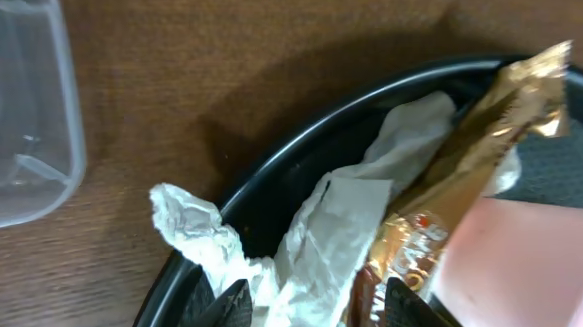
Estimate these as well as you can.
Input: Moving the snack wrapper at column 469, row 140 toward the pink cup at column 539, row 270: up or down, as seen in the picture?
Output: Down.
Input: Is it necessary for the snack wrapper at column 469, row 140 to move right to become aligned with the motionless gripper? Write 1 for yes and 0 for no.
Output: 0
Input: Seen from the wrist camera, is moving the crumpled white paper napkin at column 330, row 221 toward the snack wrapper at column 469, row 140 a move to the right or to the left?
Output: Right.
Input: Determine whether the pink cup at column 539, row 270 lies to the left or right of the gripper fingers in image coordinates.
Output: Right.
Input: Considering only the image's vertical axis, to reach the snack wrapper at column 469, row 140, which way does the crumpled white paper napkin at column 330, row 221 need to move?
Output: Up.
